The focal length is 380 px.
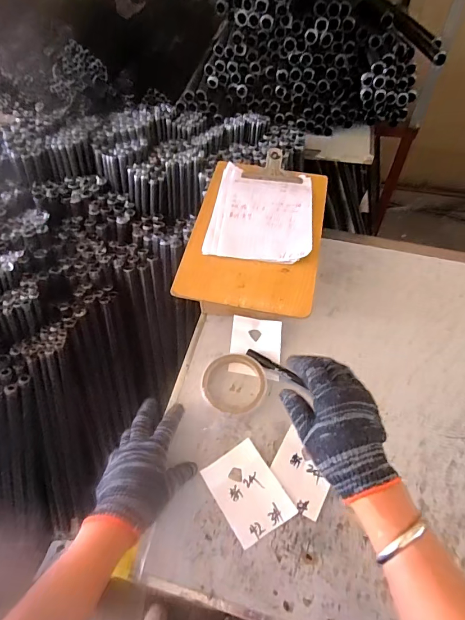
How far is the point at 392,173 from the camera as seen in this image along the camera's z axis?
1053 mm

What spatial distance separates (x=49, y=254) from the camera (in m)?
0.80

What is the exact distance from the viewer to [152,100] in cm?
90.9

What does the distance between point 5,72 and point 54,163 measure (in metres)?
0.29

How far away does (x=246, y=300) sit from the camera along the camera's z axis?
50.6 centimetres

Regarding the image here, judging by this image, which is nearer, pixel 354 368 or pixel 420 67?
pixel 354 368

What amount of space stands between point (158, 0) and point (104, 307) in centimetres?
98.1

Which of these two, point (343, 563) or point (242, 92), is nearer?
point (343, 563)

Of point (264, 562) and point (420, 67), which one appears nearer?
point (264, 562)

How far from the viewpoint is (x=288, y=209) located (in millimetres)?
587

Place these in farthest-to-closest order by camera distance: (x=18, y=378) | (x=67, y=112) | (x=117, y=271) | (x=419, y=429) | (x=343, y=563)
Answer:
1. (x=67, y=112)
2. (x=117, y=271)
3. (x=18, y=378)
4. (x=419, y=429)
5. (x=343, y=563)

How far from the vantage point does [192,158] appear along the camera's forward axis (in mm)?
775

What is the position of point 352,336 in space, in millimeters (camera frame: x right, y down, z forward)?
(193, 42, 605)

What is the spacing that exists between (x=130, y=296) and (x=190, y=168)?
0.980ft

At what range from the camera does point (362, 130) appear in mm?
879

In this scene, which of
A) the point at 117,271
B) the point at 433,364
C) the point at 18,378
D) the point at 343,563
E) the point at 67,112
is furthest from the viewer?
the point at 67,112

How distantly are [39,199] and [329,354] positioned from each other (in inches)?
26.97

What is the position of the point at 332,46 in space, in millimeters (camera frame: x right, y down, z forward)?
(196, -514, 736)

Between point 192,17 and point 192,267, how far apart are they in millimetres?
1103

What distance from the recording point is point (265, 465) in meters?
0.49

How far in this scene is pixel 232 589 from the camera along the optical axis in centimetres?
43.0

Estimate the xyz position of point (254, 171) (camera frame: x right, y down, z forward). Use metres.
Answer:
(0.036, -0.233, 0.632)

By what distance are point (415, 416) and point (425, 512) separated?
0.12 metres
